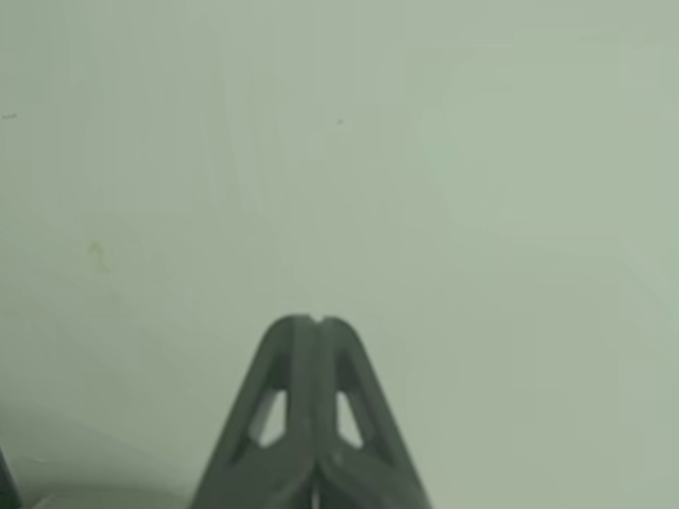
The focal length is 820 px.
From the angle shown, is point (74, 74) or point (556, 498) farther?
point (556, 498)

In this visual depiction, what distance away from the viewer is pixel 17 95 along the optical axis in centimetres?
63.5

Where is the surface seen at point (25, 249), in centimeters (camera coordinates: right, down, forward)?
(-27.3, -0.5, 69.9)

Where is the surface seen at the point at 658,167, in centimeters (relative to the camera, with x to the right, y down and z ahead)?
(24.3, -6.5, 63.1)

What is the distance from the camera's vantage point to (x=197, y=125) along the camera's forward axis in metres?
0.639

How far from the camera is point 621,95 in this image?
0.609 meters

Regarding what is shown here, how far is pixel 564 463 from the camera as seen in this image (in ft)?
2.515

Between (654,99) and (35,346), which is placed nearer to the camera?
(654,99)

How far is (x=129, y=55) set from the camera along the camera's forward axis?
0.617 meters

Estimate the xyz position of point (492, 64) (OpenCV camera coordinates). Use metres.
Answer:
(0.112, -0.138, 0.606)

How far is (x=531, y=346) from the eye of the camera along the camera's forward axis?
712mm

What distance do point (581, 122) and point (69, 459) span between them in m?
0.583

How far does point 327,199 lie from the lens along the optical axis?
2.173 feet

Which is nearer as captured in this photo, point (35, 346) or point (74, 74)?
point (74, 74)

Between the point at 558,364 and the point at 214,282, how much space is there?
31.1 cm

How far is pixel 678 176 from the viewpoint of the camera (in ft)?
2.075

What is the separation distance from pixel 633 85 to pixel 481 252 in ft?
0.555

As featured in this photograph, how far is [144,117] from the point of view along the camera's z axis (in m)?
0.639

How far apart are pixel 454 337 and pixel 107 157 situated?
0.332 m

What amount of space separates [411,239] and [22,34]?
34.2 cm

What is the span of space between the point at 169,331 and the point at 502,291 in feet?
0.974
